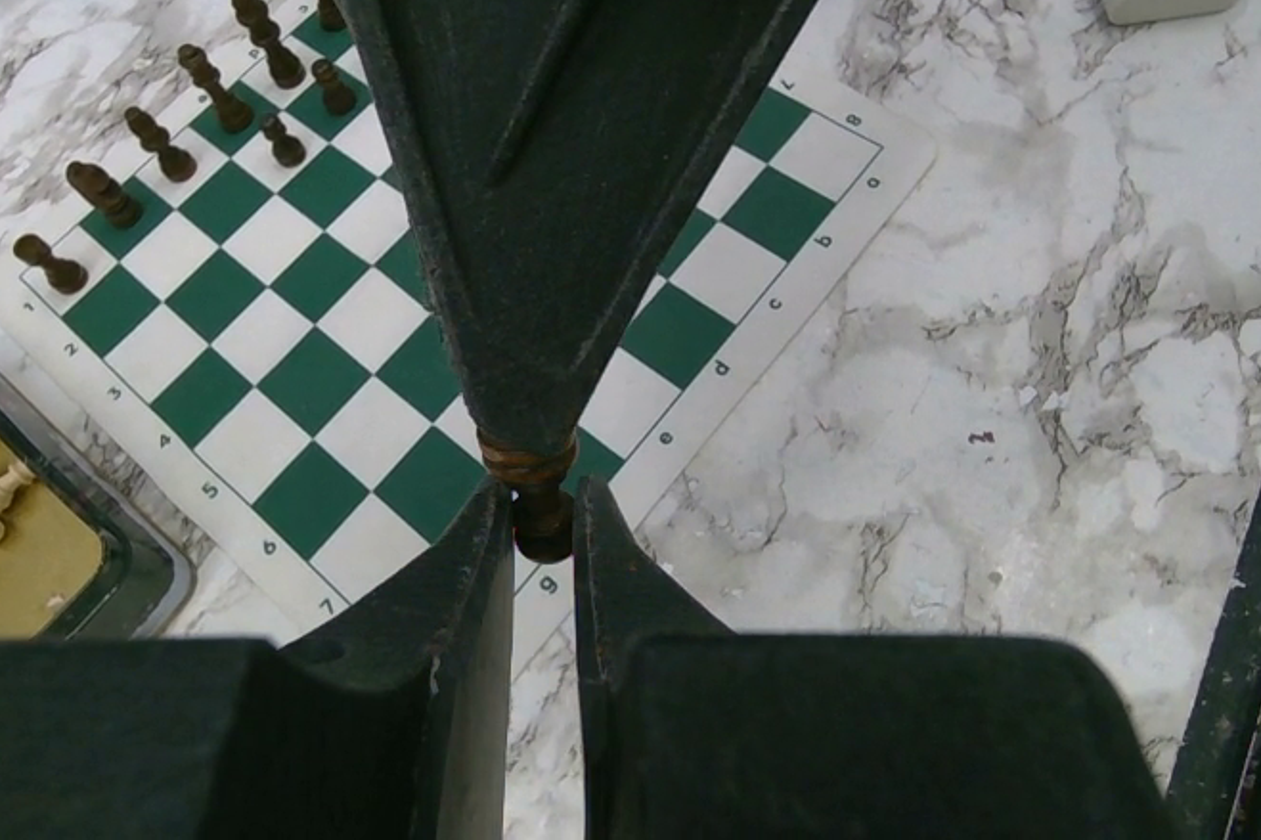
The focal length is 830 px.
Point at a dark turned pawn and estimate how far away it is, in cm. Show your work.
Pixel: (176, 165)
Endpoints: (125, 111), (190, 176)
Span in the image = sqrt((190 - 125)^2 + (176 - 111)^2) = 92 px
True span ≈ 4.1 cm
Distance from the camera = focal length * true span / span in the image = 830 * 4.1 / 92 = 37.0 cm
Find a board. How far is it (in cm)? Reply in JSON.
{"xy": [243, 351], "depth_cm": 37.2}
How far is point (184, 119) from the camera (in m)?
0.432
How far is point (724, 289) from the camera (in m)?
0.354
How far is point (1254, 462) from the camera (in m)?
0.302
